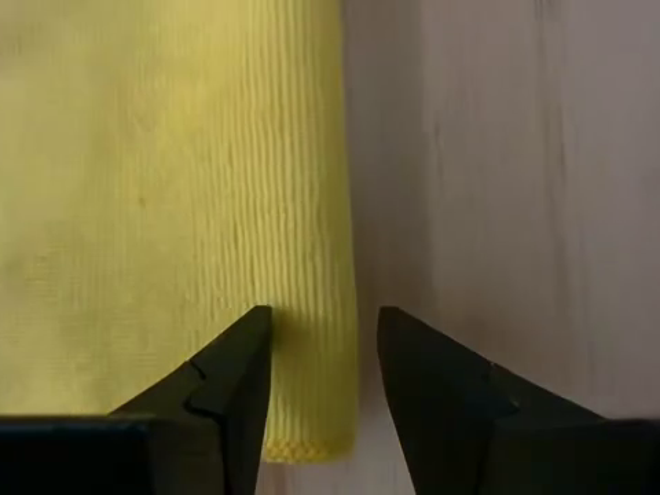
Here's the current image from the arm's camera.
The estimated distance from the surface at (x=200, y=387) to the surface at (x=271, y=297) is 4.4 cm.
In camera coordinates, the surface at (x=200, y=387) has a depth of 6.4 cm.
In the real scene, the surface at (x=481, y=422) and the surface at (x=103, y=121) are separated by 11.5 cm, point to point.
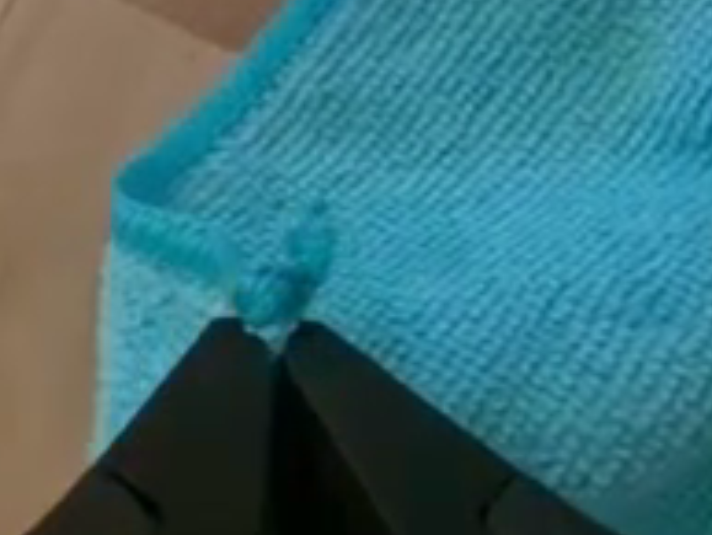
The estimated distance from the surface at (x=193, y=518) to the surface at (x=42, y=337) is 8.9 cm.
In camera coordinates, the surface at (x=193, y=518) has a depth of 6.9 cm.
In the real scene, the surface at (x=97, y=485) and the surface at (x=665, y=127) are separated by 8.4 cm, point to point.
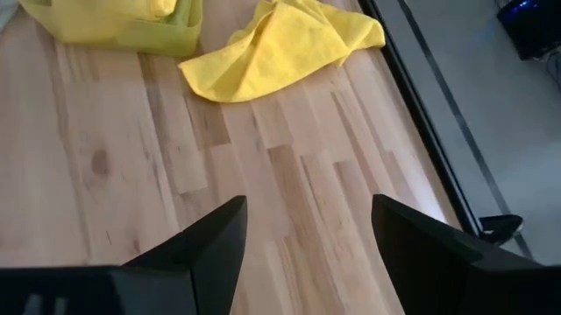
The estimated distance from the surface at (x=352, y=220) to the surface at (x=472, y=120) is 195.2 cm.
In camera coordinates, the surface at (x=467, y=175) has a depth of 174.3 cm.
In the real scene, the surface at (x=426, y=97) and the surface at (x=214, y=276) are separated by 208.8 cm, point to point.
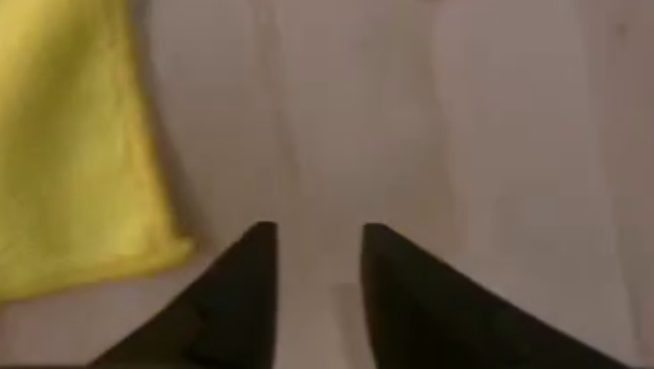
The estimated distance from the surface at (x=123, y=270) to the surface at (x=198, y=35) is 6.2 cm.
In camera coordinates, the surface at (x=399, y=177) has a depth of 15.5 cm.
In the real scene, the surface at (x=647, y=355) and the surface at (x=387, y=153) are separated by 9.2 cm, point to point.
